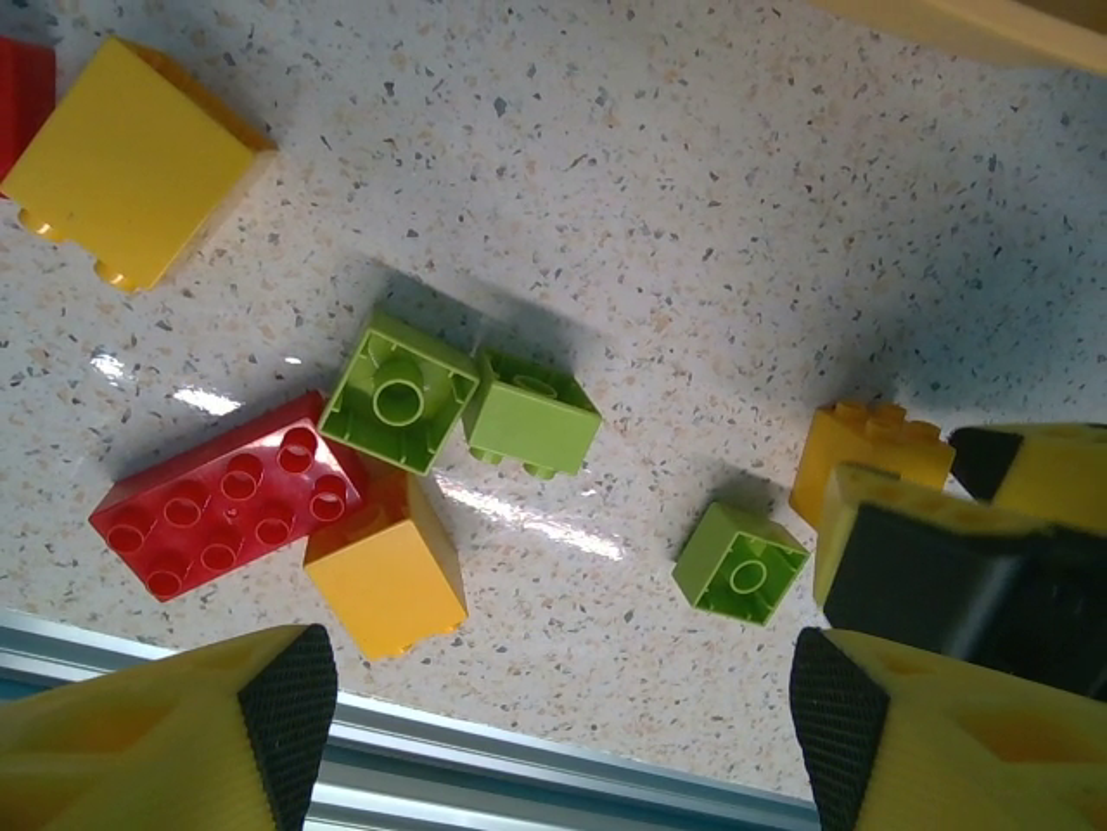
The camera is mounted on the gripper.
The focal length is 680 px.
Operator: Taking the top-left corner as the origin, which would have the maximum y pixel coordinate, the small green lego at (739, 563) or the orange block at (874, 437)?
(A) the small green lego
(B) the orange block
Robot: A
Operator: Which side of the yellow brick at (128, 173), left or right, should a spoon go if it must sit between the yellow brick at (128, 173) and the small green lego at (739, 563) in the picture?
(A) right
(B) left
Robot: A
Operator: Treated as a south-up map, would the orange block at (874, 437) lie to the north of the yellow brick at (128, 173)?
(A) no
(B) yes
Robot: B
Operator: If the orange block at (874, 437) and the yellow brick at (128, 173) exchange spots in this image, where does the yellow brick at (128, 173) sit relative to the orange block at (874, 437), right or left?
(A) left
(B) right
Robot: B
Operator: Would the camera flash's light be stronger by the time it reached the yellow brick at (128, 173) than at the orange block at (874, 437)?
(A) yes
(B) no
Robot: A
